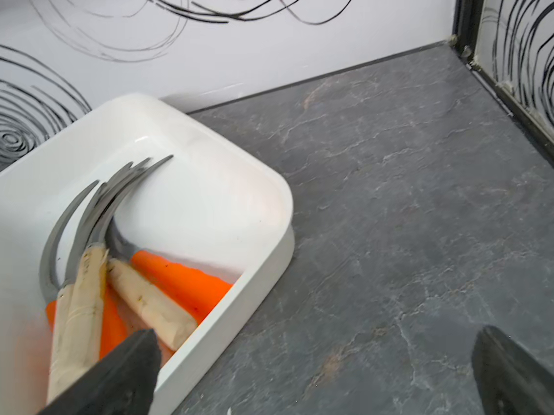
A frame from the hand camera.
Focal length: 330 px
How much reach is still needed along the approach axis to get level with the pale wooden handle seen at (156, 309)?
A: 2 inches
B: 5 inches
C: 10 inches
B
teleop check: sideways distance from claw to the pale wooden handle seen at (156, 309)?
A: 5 inches to the right
B: 5 inches to the left
B
What distance lies between the grey-bladed small sickle seen at (46, 268) and the tips of the gripper?
A: 28 inches
B: 16 inches
B
